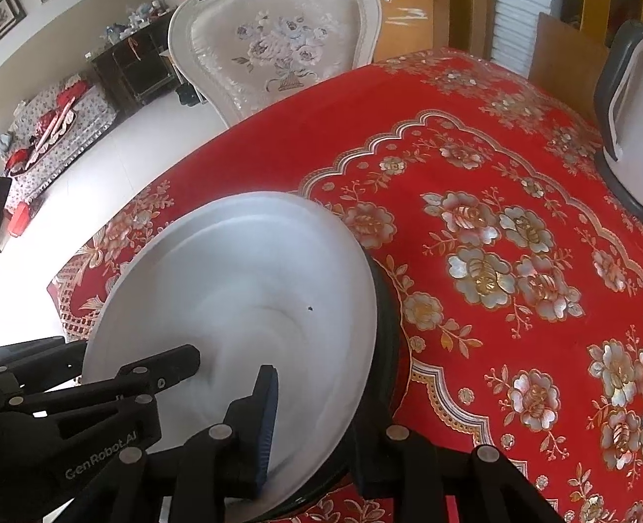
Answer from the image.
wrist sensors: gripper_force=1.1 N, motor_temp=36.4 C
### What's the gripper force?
The gripper force is 1.1 N.

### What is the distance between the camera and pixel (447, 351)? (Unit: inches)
~8 inches.

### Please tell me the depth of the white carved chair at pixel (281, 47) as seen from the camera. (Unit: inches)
~23 inches.

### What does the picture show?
Black gripper jaws reach toward a round white dish on a table with a red floral tablecloth, with chairs and a sofa in the background.

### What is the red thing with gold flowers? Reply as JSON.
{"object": "tablecloth"}

